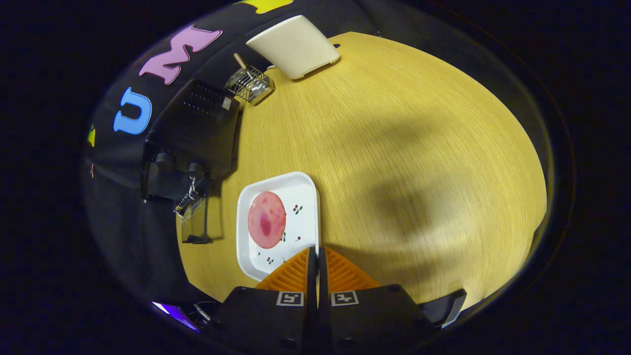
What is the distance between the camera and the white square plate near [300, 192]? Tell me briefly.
Looks like 0.194 m.
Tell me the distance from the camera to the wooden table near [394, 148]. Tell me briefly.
The depth is 0.151 m.
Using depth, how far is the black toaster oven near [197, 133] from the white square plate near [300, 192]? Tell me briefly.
About 0.231 m apart.
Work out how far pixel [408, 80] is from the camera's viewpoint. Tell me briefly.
Around 0.149 m.
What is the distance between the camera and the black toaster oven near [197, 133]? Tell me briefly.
That's 0.215 m.
